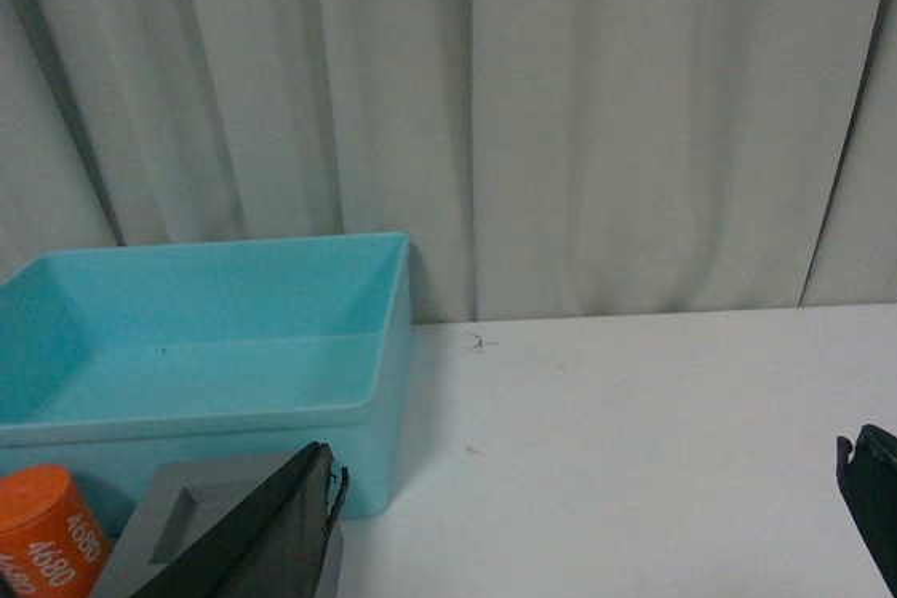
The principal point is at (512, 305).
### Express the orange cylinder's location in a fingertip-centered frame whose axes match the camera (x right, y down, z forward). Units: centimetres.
-25.1, 10.1, 23.0

